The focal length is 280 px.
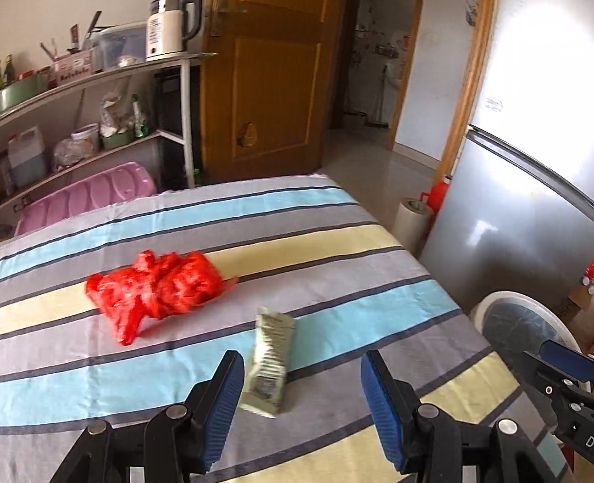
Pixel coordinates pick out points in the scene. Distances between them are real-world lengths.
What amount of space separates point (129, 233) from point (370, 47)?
3.622 meters

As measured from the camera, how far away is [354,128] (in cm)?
308.2

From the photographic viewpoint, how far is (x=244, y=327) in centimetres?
21.1

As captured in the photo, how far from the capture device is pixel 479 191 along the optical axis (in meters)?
0.640

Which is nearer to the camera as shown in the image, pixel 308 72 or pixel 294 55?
pixel 294 55

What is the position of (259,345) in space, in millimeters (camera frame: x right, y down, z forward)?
(-26, 71, 183)

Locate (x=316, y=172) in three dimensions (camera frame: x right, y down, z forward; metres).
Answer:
(0.122, -0.451, 1.796)

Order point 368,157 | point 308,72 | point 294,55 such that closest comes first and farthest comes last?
point 294,55 → point 308,72 → point 368,157

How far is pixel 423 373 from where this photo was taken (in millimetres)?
186

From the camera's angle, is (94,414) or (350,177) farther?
(350,177)

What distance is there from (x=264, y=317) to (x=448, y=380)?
0.508ft

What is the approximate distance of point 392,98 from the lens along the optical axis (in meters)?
3.210

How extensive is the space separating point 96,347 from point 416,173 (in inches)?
91.40

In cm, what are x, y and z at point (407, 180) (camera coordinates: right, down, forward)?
(80.1, -46.6, 193.4)

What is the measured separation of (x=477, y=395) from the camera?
16.8cm

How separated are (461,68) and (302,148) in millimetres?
1580

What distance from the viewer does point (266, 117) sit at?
128.6 centimetres

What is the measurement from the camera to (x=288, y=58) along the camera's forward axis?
1171 mm

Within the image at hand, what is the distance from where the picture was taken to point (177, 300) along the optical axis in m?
0.188

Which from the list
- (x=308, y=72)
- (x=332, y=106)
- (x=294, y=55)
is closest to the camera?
(x=294, y=55)

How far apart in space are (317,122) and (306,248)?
4.744 feet

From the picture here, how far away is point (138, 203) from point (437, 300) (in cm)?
39.1

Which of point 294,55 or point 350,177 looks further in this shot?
point 350,177
